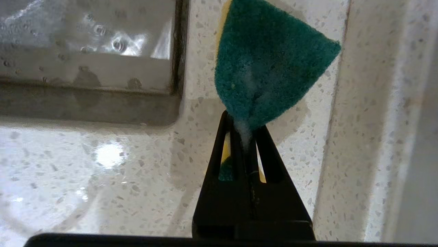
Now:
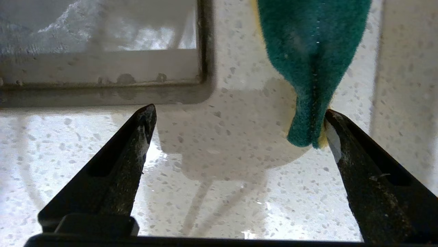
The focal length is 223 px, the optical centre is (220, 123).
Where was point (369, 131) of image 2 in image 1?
[321, 167]
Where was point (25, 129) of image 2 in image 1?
out of view
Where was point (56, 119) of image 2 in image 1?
[0, 132]
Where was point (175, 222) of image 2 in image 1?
out of view
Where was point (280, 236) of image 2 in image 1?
out of view
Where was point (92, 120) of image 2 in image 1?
[45, 136]
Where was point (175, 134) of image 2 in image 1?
[136, 158]
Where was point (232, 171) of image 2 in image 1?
[191, 197]
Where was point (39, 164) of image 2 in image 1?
out of view
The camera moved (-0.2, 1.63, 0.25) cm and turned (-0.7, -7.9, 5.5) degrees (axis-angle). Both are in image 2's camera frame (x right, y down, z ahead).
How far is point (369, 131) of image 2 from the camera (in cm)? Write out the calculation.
Match in image 1: (321, 167)
Lens distortion: small
Without the rotation = (321, 167) rotated by (0.7, 7.9, -5.5) degrees = (365, 155)
Disparity in y = 155 - 131 = 24 px
Pixels from centre = 155 - 123 = 32 px
Depth = (focal length * move down - pixels from centre * move ahead) / disparity = (223 * 1.63 - 32 * 0.25) / 24 = (363.49 - 8) / 24 = 355.49 / 24 = 14.8 cm
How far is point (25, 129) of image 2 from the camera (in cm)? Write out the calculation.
Match in image 1: out of view, so can't triangulate
Estimated depth ~ 13.7 cm
